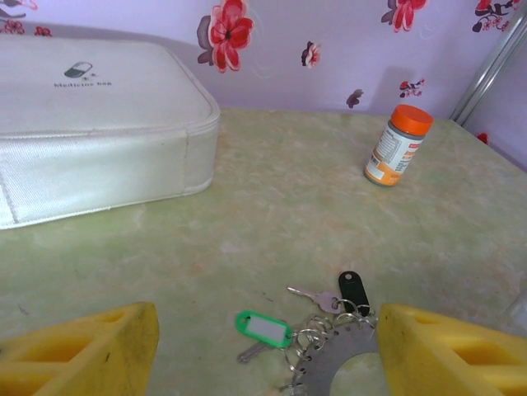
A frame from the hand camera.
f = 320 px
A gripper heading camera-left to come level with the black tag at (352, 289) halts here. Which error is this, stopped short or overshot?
overshot
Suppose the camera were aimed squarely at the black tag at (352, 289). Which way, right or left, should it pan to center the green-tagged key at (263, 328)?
left
